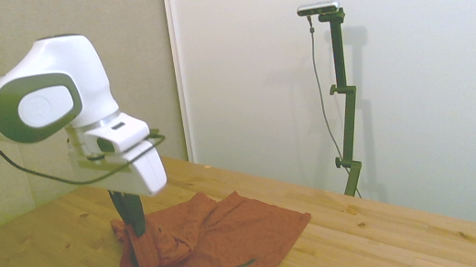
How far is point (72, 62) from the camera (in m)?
0.502
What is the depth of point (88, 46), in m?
0.523
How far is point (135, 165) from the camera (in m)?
0.512
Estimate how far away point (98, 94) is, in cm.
52.8
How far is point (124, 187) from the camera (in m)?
0.566
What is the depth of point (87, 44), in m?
0.523
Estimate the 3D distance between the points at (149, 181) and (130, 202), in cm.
9.5
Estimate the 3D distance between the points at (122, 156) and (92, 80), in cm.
11.7
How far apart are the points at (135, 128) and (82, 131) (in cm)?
7.7
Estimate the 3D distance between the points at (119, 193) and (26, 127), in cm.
20.2
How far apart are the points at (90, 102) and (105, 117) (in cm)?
3.2
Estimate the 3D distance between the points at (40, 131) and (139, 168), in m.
0.140
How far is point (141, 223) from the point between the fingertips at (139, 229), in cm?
1.8
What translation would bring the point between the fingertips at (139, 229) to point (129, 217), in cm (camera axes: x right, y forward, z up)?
-1.3, -2.1, 2.8
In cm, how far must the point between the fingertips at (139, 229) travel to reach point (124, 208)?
5.5
